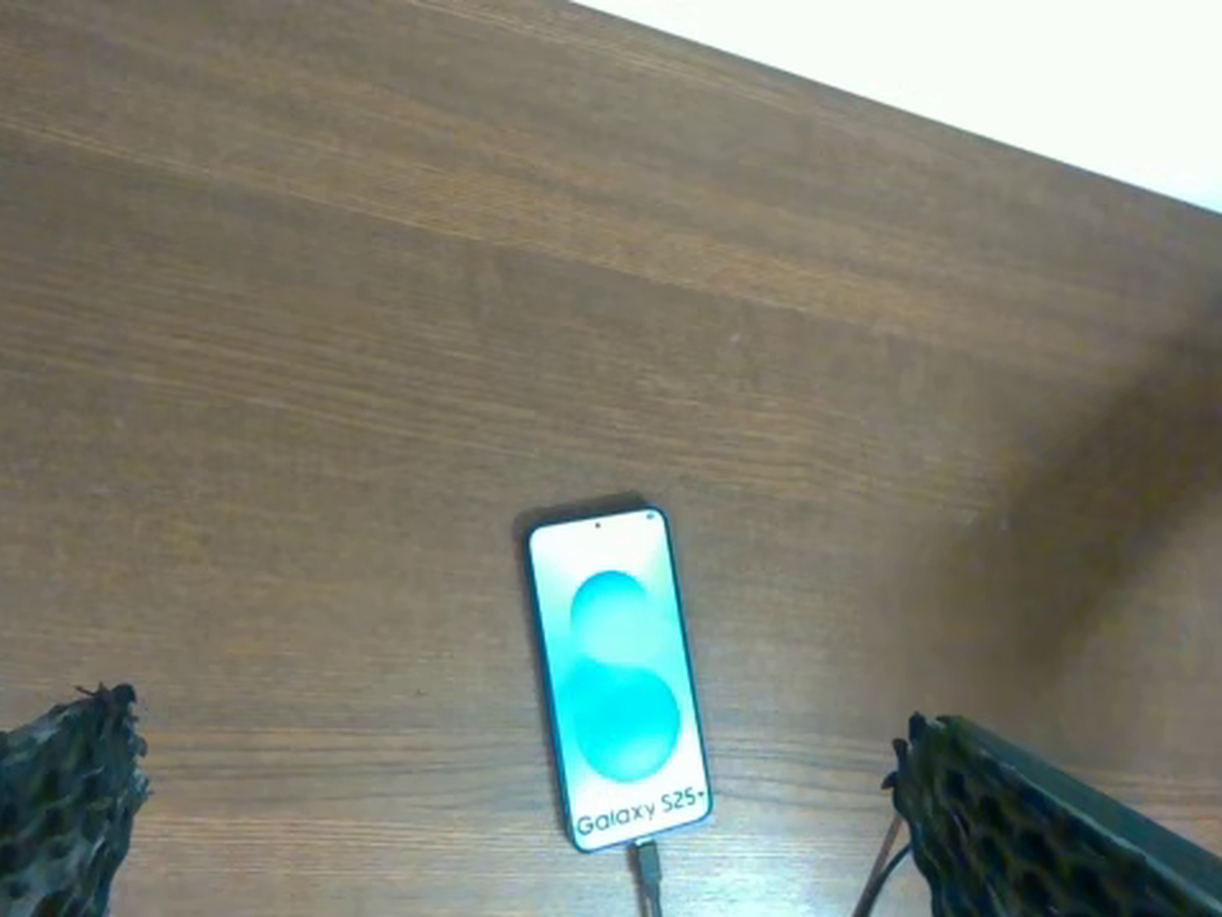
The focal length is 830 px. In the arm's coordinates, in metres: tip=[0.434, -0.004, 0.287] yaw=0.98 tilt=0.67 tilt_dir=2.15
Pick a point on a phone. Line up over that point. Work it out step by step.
Phone: pixel (632, 775)
Going straight down, the gripper lands at: (340, 631)
Gap right in the image ≈ 0.141 m
Gap up in the image ≈ -0.070 m
Image right, in the arm's axes = (cos(yaw), sin(yaw)) = (cos(0.98), sin(0.98)) = (0.557, 0.830)
Image up, in the arm's axes = (-sin(yaw), cos(yaw)) = (-0.830, 0.557)
Move = gap right × image right + gap up × image up = 0.141 × (0.557, 0.830) + (-0.070) × (-0.830, 0.557) = (0.137, 0.078) m
Target = tip + move = (0.434, -0.004) + (0.137, 0.078) = (0.571, 0.074) m
Distance to move = √(0.137² + 0.078²) = 0.158 m
Lined up to begin with (within 0.02 m)? 0.158 ≥ 0.02, so no
